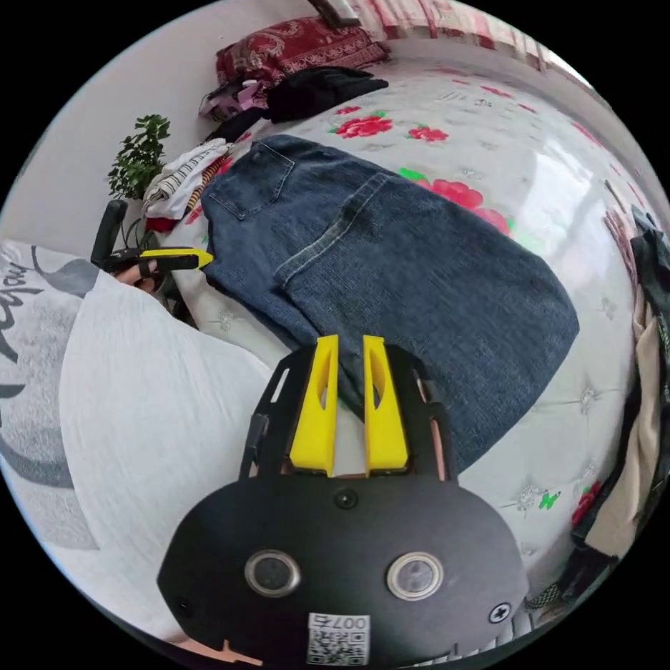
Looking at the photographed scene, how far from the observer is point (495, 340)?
18.6cm

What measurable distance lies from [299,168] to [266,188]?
84 millimetres

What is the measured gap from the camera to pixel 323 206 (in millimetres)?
303

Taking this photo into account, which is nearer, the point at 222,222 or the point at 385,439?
the point at 385,439

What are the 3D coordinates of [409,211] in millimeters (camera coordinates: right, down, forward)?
(103, -173, 240)

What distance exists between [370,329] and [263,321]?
6.49 inches

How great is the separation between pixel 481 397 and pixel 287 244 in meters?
0.350

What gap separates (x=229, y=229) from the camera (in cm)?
35.9

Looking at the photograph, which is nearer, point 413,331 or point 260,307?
point 413,331

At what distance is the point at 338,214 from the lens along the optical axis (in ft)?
0.938

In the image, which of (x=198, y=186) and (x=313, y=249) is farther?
(x=198, y=186)

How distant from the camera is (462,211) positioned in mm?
207

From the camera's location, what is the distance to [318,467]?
2.26 inches

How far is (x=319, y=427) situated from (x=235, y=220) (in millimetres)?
458

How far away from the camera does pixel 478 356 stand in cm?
18.9

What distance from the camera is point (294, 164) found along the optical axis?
31.8 centimetres

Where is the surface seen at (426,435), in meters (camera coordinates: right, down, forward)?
(0.033, 0.036, 0.062)

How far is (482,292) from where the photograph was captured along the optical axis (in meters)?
0.201

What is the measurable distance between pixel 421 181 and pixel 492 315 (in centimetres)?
25.2

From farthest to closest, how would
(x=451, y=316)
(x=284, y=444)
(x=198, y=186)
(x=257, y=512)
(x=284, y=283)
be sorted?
(x=198, y=186)
(x=284, y=283)
(x=451, y=316)
(x=284, y=444)
(x=257, y=512)

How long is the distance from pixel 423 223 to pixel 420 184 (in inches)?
4.24

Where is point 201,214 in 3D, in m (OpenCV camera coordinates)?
(-0.434, -0.396, 0.503)

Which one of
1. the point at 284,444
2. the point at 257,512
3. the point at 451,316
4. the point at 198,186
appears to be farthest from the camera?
the point at 198,186
